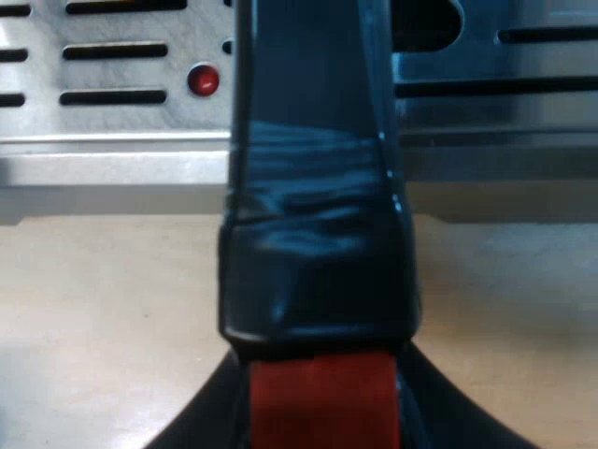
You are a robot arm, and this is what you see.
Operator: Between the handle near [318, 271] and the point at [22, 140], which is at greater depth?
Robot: The point at [22, 140].
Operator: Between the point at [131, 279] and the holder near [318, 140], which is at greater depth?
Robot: The point at [131, 279].
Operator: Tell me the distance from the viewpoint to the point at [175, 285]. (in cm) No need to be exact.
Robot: Roughly 24 cm.
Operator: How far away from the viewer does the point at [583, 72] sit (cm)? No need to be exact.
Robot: Roughly 18 cm.
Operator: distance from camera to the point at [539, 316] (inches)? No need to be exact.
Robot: Roughly 9 in.
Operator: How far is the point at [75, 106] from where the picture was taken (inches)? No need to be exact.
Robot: Roughly 8 in.
